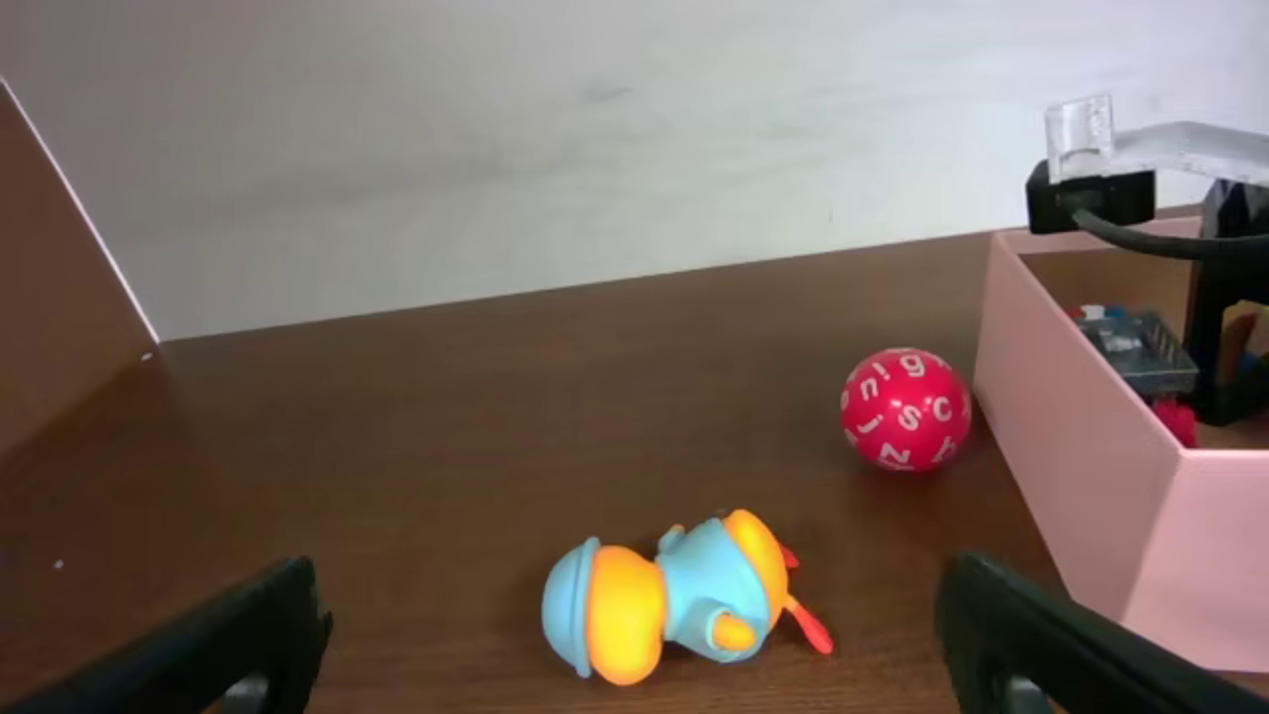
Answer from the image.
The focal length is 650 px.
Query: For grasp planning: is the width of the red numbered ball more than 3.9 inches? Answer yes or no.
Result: no
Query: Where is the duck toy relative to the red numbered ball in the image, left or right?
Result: left
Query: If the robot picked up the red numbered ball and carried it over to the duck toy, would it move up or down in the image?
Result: down
